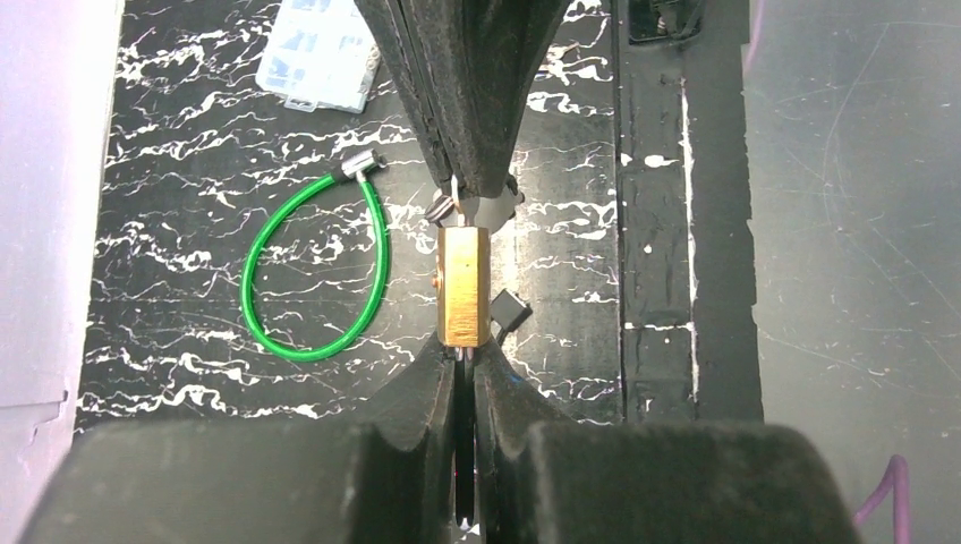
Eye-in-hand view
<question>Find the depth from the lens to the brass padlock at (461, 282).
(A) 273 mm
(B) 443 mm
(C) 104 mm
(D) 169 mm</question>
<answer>(C) 104 mm</answer>
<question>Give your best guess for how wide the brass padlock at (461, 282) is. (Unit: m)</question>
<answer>0.012 m</answer>
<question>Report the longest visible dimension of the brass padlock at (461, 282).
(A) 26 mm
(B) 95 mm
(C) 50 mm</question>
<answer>(A) 26 mm</answer>
